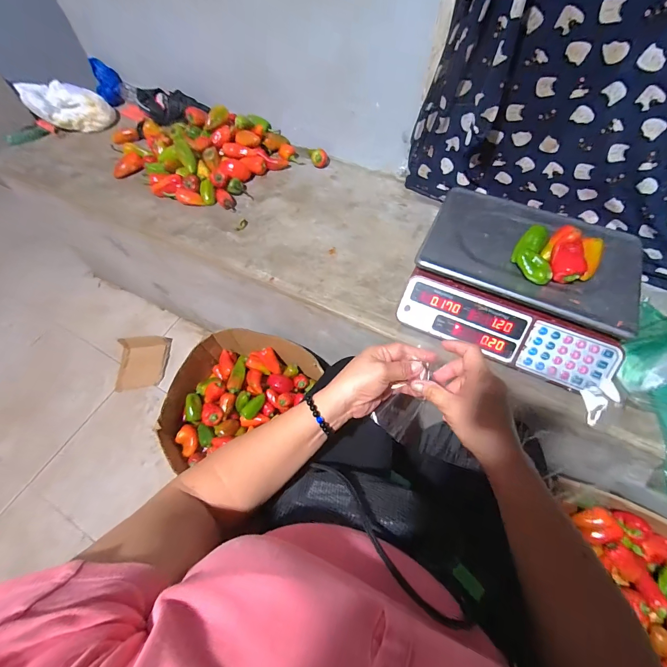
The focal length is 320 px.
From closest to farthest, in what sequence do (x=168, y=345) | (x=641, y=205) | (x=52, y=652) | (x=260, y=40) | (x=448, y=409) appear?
(x=52, y=652) → (x=448, y=409) → (x=641, y=205) → (x=260, y=40) → (x=168, y=345)

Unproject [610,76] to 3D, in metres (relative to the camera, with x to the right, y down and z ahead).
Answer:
(0.424, -0.393, 0.496)

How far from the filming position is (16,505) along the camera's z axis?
3.009 feet

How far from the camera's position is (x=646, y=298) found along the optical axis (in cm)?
62.5

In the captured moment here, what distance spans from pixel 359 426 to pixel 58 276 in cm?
132.1

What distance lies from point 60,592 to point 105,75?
1.287 m

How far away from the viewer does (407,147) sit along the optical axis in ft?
2.493

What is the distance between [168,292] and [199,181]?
0.420 m

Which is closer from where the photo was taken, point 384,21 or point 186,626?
point 186,626

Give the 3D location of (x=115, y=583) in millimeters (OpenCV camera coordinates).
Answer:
(-128, 147, 190)

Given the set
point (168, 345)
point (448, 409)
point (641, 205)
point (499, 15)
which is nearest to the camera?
point (448, 409)

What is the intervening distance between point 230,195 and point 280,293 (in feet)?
0.974

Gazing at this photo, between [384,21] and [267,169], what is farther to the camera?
[267,169]

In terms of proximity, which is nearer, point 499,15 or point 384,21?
point 499,15

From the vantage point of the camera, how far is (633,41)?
0.456 meters

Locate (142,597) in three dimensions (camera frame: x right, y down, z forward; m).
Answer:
(-0.111, 0.153, 0.188)

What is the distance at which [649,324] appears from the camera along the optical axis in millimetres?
609

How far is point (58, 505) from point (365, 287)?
1.037 meters

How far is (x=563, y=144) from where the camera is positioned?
0.598 metres

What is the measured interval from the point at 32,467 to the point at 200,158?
3.517 ft

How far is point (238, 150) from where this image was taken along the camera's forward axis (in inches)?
32.12

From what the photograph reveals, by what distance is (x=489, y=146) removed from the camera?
2.121ft

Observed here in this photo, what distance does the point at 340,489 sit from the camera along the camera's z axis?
1.187ft
